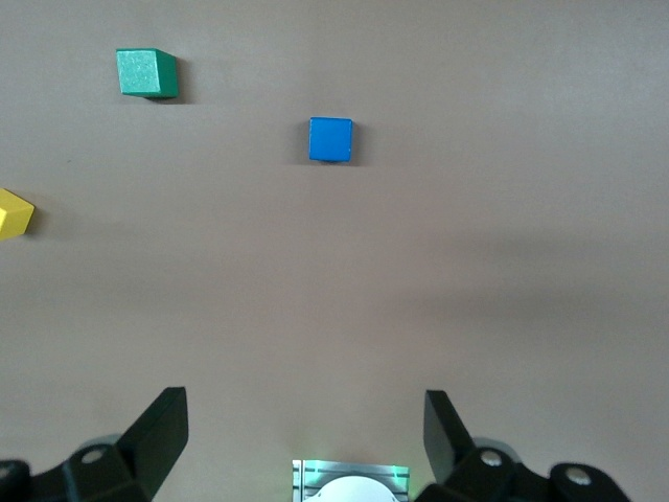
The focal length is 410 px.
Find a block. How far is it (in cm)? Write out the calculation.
Location: (147, 70)
Edges: (147, 48), (147, 96)
Apparent size = 96 - 48 = 48 px
Real size ≈ 5.3 cm
Distance from the camera = focal length × real size / apparent size = 410 × 5.3 / 48 = 45.3 cm
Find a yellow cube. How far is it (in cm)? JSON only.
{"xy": [15, 209], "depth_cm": 53.1}
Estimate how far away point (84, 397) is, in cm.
65.2
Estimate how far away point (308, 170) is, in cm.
53.7
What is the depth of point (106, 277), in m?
0.591
